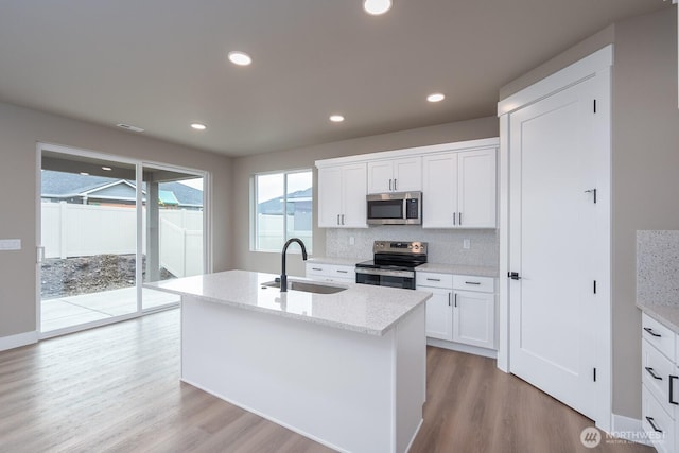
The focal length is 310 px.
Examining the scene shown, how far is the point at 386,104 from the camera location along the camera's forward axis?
130 inches

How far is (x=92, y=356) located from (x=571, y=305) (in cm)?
444

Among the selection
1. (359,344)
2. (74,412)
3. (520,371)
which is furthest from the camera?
(520,371)

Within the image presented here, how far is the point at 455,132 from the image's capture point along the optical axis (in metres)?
3.90

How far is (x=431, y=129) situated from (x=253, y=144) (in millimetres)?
2791

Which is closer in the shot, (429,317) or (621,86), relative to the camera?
(621,86)

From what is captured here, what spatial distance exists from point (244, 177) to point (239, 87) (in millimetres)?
3146

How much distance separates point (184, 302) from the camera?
2.69 meters

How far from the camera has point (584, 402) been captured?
2.21m

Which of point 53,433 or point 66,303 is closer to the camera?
point 53,433

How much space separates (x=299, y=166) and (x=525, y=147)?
344cm

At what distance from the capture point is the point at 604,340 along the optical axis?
2074mm

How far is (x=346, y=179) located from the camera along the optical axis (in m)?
4.35

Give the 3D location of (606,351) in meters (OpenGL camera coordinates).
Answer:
(1.78, -0.83, -2.06)

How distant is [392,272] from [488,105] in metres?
2.11

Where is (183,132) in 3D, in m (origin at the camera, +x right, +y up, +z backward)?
(-2.19, 1.32, -4.32)

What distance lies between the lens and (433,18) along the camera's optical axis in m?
1.94

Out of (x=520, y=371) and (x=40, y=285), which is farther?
(x=40, y=285)

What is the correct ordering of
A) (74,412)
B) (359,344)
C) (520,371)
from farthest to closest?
(520,371) → (74,412) → (359,344)

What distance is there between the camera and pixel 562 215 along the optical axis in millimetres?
2377

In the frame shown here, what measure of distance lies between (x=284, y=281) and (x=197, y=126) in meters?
2.95

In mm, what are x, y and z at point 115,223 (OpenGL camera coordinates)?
(-3165, 45, -4363)

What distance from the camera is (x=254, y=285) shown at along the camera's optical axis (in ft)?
7.91
